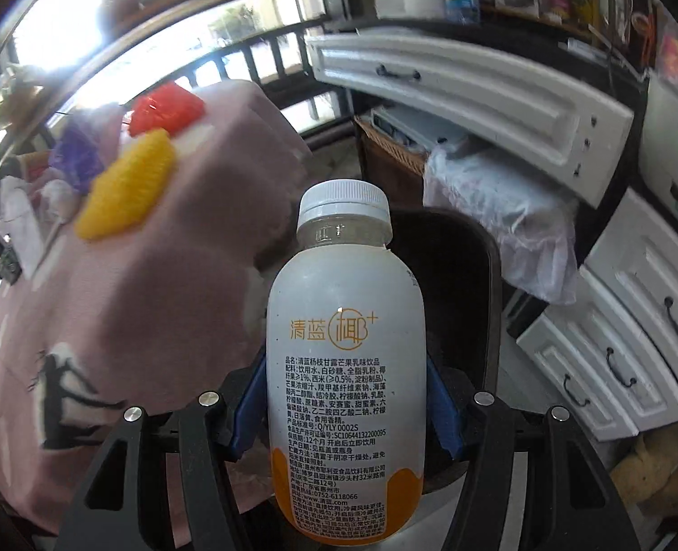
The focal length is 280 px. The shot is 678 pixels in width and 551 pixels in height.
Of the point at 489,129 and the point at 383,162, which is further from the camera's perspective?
the point at 383,162

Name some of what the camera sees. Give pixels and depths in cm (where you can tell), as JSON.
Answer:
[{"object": "white drink bottle", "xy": [344, 345], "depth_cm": 8.1}, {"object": "plastic bag", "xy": [504, 220], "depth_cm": 41.8}, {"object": "yellow foam net", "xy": [126, 185]}, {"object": "black trash bin", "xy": [463, 273], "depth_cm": 32.1}]

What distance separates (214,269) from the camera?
14.7cm

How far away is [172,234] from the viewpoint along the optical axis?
12.1cm

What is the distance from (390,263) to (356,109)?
0.91m

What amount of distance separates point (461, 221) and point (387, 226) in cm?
21.6

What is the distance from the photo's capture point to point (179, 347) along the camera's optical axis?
127 millimetres

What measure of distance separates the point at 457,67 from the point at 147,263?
0.45m

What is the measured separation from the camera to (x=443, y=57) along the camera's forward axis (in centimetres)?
30.5

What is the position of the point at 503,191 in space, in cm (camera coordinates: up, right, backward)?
(14.7, 28.5, -40.6)

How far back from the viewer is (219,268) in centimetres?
15.0

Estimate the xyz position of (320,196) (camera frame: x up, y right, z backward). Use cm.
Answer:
(3.3, -0.8, -11.1)

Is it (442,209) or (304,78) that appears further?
(304,78)

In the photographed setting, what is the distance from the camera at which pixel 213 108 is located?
218 millimetres

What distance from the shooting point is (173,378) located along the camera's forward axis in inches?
4.78

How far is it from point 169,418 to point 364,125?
89.5 centimetres

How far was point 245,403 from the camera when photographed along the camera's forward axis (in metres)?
0.07

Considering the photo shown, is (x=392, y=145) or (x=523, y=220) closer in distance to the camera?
(x=523, y=220)
